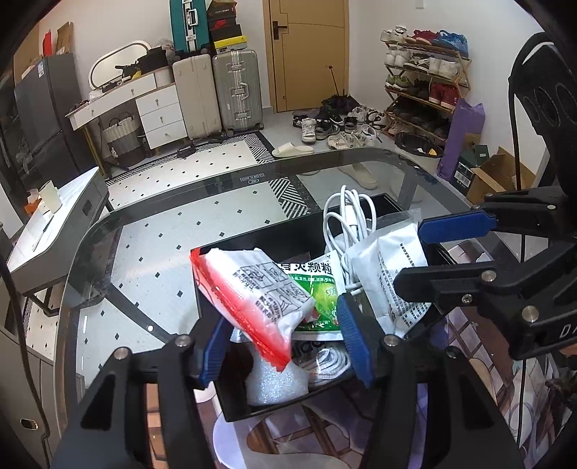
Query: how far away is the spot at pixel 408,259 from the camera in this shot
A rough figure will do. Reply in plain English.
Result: Looking through the camera, the spot at pixel 408,259 is about 13 centimeters away.
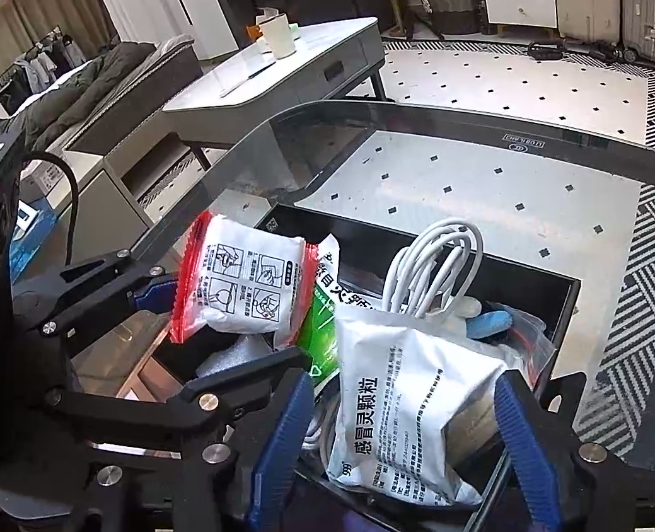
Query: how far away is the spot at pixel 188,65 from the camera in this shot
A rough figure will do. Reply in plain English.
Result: Looking through the camera, the spot at pixel 188,65 is about 165 centimeters away.
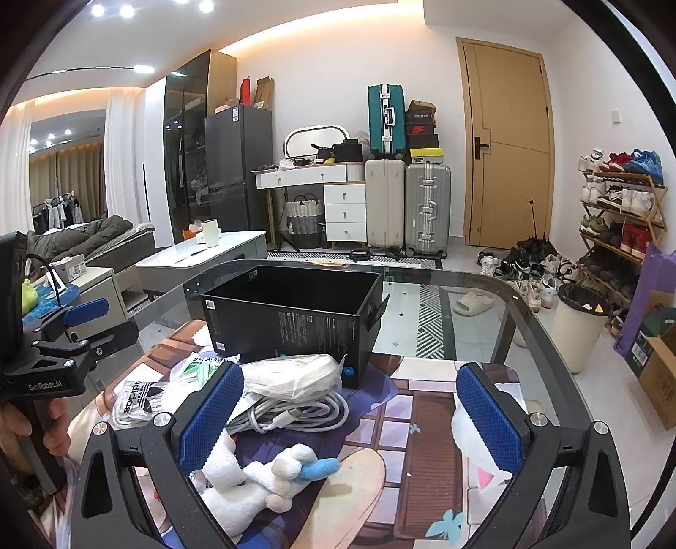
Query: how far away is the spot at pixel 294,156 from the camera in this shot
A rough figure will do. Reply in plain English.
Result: Looking through the camera, the spot at pixel 294,156 is about 219 centimeters away.
